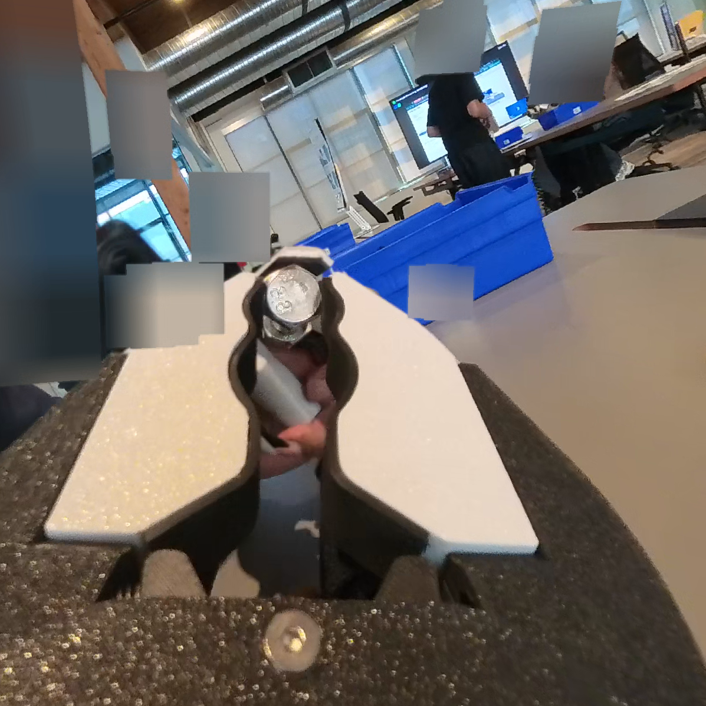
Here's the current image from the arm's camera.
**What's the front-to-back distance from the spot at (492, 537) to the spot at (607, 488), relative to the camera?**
About 16.4 centimetres

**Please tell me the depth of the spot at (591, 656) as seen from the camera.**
About 6.1 centimetres

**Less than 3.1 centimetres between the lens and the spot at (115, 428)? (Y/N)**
N

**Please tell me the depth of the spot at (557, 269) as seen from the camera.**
About 53.4 centimetres

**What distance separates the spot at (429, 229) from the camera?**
About 52.5 centimetres

